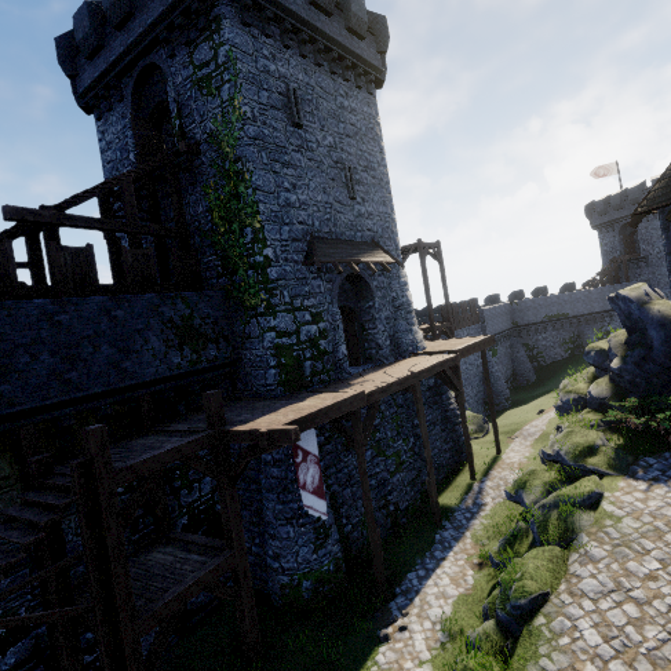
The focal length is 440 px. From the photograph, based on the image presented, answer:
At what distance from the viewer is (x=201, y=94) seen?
15.7 m

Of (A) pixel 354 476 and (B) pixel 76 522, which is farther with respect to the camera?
(A) pixel 354 476

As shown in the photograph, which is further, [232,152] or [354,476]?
[354,476]

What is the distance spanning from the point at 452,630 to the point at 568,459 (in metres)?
6.44

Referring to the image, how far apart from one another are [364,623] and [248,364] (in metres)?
8.66

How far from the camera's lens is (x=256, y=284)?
15.2m

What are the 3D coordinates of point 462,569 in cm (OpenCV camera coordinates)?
(391, 720, 1390)

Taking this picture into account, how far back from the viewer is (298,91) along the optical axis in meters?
16.9

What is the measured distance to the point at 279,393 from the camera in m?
15.3

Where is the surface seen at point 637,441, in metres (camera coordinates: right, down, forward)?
(9.78, 3.41, 14.30)

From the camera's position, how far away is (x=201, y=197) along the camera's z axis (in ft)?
53.8

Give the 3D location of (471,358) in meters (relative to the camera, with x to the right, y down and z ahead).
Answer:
(11.61, 1.93, 37.47)

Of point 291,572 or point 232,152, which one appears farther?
point 232,152

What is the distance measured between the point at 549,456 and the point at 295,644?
32.6ft

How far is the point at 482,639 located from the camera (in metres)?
9.52

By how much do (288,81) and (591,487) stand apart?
17257mm

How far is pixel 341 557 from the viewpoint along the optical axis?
14257 mm

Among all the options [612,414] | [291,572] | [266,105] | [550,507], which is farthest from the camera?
[266,105]

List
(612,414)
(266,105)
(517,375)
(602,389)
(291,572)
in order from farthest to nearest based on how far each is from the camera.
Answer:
1. (517,375)
2. (602,389)
3. (266,105)
4. (612,414)
5. (291,572)

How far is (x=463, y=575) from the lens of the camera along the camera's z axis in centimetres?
1360

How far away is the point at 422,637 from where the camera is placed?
1136 cm

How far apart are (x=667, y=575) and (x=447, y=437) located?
12.6 m

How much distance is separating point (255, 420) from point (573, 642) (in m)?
8.20
